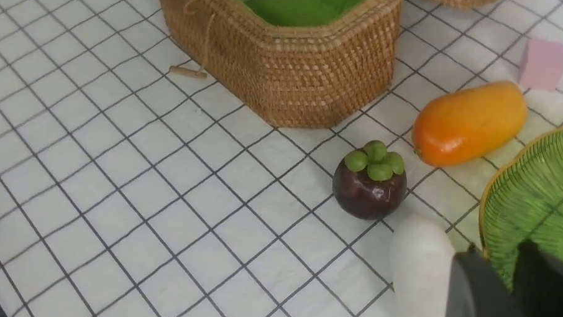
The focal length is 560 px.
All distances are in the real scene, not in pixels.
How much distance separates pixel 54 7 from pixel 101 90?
0.175 metres

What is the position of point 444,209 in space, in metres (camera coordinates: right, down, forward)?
(0.145, 0.046, 0.504)

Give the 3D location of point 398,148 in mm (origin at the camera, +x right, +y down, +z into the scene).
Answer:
(113, -10, 545)

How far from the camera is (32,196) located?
0.546 meters

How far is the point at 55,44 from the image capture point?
0.676m

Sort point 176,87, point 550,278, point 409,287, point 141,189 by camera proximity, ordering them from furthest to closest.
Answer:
point 176,87
point 141,189
point 409,287
point 550,278

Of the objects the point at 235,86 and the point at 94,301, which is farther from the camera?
the point at 235,86

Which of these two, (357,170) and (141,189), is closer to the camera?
(357,170)

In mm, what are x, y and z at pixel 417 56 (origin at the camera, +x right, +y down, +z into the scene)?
(148, -112, 616)

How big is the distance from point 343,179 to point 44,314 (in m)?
0.275

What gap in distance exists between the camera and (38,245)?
513mm

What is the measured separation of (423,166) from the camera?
53.1cm

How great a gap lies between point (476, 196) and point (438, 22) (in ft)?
0.765

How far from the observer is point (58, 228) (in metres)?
0.522

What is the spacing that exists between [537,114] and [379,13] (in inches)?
7.77

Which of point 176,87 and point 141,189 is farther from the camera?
point 176,87

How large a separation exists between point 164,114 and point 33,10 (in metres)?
0.268

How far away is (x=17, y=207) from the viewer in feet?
1.767

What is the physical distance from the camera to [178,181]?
543 mm

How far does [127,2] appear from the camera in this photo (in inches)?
27.99

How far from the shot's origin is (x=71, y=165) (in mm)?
565

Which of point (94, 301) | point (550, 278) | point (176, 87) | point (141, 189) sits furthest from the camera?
point (176, 87)

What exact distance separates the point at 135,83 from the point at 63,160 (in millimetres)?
117
